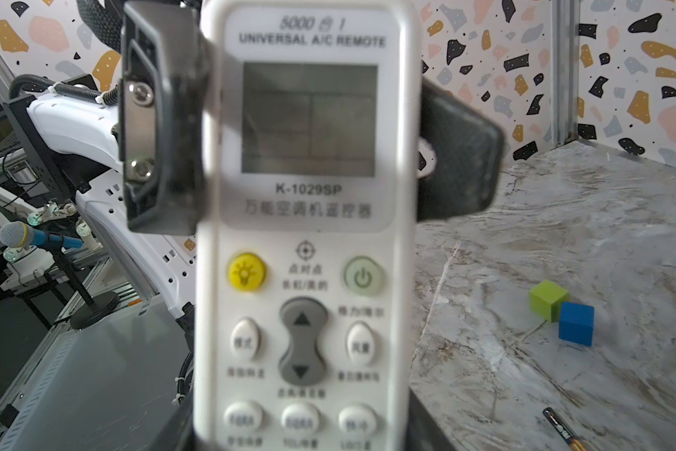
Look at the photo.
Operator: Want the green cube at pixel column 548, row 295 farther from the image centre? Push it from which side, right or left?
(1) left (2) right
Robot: (1) left
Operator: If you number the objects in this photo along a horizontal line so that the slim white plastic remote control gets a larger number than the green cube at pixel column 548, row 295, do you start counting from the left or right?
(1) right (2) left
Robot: (1) right
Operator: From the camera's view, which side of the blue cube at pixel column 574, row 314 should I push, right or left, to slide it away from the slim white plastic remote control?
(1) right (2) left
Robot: (2) left
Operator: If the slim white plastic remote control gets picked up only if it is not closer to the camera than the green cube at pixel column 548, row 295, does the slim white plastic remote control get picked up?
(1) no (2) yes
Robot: (1) no
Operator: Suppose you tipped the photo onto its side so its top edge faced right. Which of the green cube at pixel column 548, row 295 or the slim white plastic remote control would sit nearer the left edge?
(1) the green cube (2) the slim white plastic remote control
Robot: (1) the green cube
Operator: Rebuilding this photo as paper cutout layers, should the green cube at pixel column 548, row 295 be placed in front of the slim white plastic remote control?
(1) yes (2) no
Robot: (2) no
